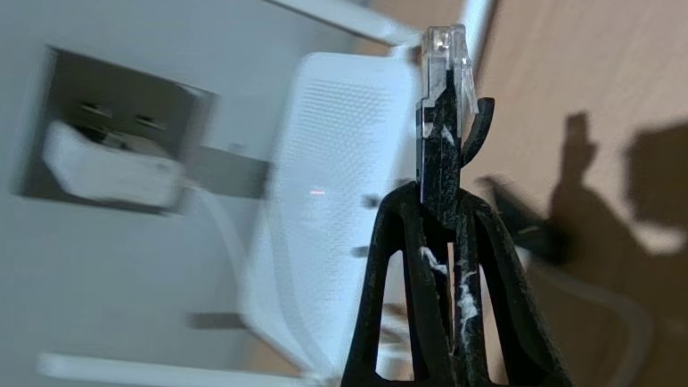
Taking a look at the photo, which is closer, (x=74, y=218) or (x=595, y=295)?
(x=595, y=295)

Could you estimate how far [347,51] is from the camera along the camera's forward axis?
46.5cm

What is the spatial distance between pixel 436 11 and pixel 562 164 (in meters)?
0.16

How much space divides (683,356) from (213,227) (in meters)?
0.34

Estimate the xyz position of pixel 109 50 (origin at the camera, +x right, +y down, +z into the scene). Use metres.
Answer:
(-0.145, -0.088, 0.377)

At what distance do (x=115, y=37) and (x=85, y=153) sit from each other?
0.07 m

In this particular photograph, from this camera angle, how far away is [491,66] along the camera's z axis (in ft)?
1.26

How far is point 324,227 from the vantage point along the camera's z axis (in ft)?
1.47

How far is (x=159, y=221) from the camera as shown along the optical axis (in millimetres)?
433

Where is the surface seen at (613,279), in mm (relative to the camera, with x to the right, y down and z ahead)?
(148, 47, 305)

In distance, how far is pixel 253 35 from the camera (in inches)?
16.75

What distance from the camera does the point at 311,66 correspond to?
1.499ft

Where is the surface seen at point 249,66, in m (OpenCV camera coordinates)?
(-0.067, -0.091, 0.433)

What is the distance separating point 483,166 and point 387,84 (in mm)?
87

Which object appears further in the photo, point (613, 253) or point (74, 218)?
point (74, 218)

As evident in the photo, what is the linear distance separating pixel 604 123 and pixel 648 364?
0.435 ft

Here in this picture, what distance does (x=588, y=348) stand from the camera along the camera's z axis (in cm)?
31.3

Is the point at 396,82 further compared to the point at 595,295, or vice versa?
the point at 396,82

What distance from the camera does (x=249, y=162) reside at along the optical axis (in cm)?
45.9

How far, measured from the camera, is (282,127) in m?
0.47

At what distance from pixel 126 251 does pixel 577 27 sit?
33.7 cm
